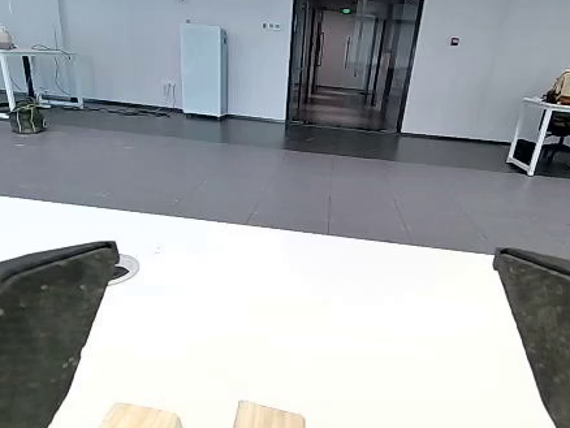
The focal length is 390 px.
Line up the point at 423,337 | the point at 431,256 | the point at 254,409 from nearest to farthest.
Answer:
the point at 254,409 → the point at 423,337 → the point at 431,256

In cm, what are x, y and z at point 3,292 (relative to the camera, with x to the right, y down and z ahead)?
(-4.4, 1.2, 6.4)

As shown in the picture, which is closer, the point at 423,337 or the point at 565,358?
the point at 565,358

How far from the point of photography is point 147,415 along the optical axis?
210mm

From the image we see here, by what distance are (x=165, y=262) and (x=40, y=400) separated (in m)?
0.311

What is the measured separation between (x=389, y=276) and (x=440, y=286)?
48 mm

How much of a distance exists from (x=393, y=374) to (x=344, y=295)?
9.6cm

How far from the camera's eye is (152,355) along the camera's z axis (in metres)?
0.260

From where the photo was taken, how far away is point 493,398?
23.9cm

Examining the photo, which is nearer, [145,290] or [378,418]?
[378,418]

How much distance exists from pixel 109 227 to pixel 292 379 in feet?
0.947

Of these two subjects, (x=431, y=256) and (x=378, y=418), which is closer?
(x=378, y=418)

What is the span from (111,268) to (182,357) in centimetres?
18.4

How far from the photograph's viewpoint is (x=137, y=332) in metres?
0.283

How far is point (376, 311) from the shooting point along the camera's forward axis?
1.055 ft

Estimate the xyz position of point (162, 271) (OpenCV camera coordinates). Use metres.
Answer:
(-0.110, 0.052, 0.361)

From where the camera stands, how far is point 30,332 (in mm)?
71

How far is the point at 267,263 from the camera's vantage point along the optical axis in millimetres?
387

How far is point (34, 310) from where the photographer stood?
0.236 ft

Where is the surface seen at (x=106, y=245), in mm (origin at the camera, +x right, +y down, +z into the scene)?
(-42, 8, 97)

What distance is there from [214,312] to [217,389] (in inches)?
3.08

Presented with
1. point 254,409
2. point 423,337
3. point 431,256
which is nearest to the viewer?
point 254,409

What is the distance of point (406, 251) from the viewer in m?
0.433
